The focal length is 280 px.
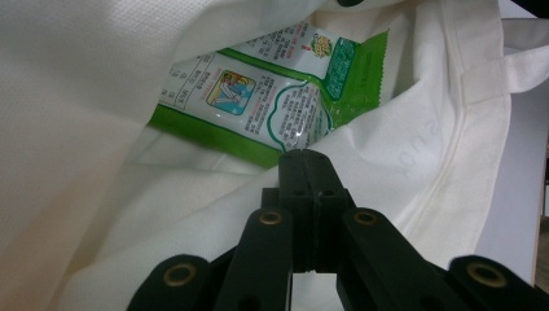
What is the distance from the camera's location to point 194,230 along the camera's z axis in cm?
9.6

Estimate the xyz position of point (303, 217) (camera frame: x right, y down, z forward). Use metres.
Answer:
(0.008, 0.017, 0.076)

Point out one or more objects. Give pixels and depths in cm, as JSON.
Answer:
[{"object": "packet", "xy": [259, 97], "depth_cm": 15.3}]

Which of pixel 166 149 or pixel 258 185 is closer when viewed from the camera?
pixel 258 185

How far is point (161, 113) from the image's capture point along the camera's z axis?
0.485 feet

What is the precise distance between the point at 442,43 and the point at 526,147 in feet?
0.410

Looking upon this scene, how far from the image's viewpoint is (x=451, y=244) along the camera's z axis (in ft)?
0.472

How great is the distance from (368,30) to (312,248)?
0.190 metres

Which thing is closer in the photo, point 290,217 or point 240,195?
point 290,217

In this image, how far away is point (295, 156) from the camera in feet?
0.321

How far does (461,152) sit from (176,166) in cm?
16.8

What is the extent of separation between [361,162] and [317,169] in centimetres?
5.3

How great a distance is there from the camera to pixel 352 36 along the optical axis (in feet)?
0.677

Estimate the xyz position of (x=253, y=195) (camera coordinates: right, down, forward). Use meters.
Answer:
(-0.007, 0.013, 0.097)

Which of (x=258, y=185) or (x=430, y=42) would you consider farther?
(x=430, y=42)

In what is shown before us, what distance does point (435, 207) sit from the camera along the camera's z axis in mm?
156

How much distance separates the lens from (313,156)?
3.77 inches

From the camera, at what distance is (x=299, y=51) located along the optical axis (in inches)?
6.61
